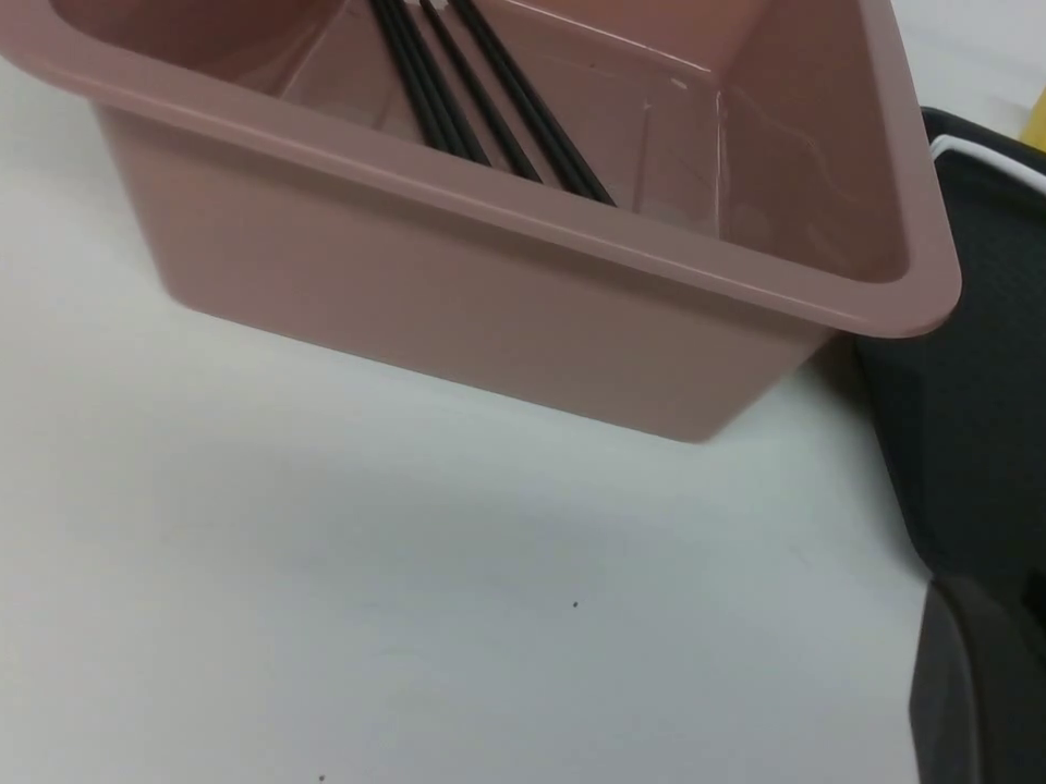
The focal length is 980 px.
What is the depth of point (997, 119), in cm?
52.6
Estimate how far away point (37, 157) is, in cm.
28.0
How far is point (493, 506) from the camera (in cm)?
25.3
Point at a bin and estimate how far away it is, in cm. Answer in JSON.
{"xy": [470, 283], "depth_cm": 23.3}
